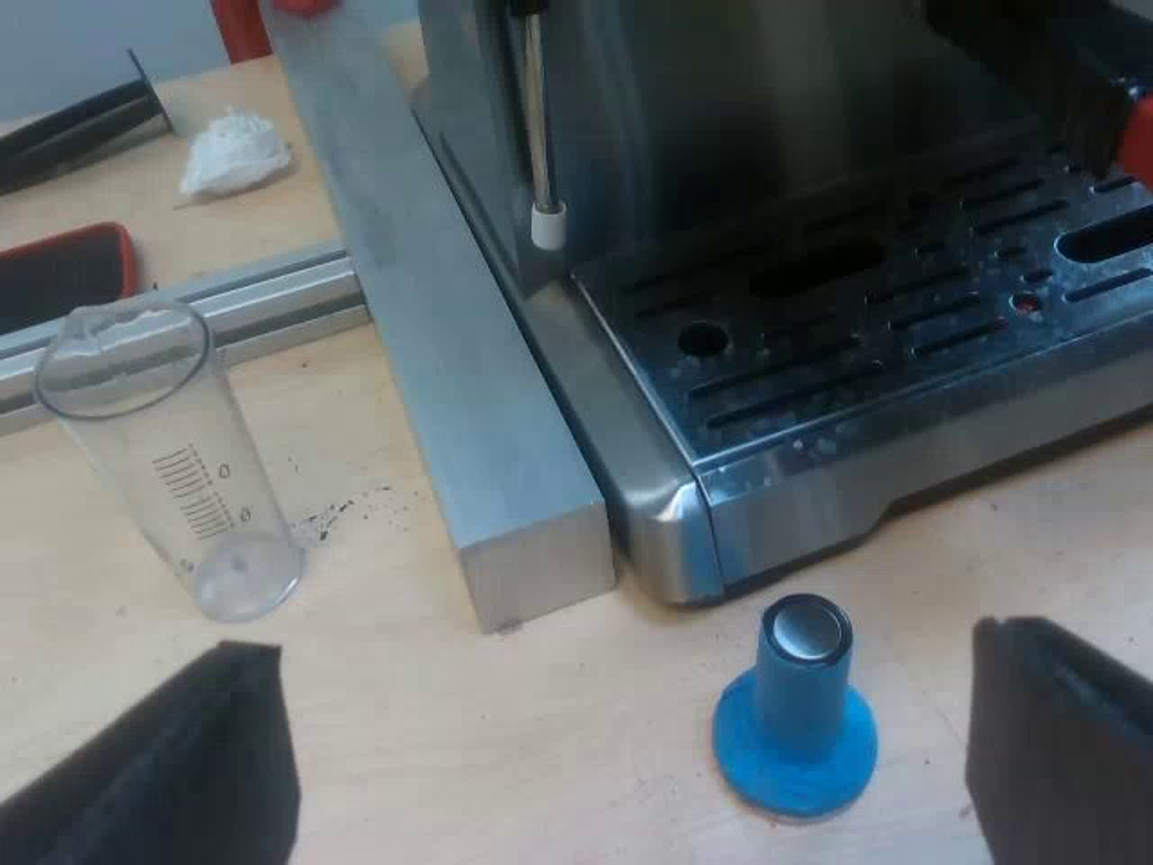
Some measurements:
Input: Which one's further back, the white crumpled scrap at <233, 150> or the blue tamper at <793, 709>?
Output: white crumpled scrap
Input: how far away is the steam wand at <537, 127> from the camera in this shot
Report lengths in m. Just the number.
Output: 0.371
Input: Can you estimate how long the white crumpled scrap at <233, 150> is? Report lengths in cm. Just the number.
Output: 5.5
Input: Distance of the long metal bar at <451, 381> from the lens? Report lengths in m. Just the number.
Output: 0.396
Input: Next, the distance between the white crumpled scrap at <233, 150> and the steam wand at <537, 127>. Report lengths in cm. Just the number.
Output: 25.2
